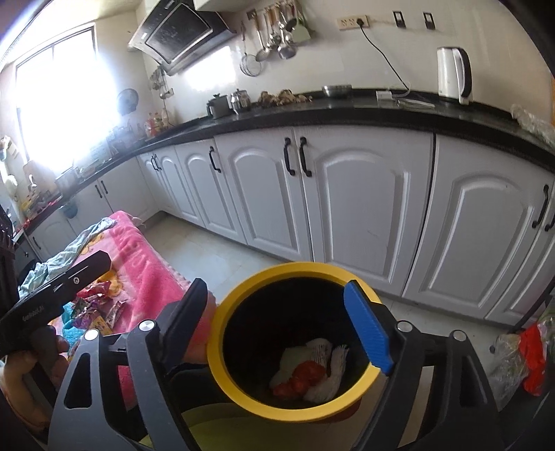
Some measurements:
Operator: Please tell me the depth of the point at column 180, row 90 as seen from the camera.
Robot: Its depth is about 152.6cm.
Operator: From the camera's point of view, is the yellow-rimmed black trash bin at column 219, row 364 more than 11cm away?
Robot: Yes.
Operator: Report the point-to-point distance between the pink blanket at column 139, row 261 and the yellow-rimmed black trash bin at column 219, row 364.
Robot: Around 30.4cm.
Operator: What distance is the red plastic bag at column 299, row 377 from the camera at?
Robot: 34.8cm from the camera.
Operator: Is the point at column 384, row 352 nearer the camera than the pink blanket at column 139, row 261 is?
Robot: Yes.
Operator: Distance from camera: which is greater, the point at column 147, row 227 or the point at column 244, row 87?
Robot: I'd go with the point at column 147, row 227.
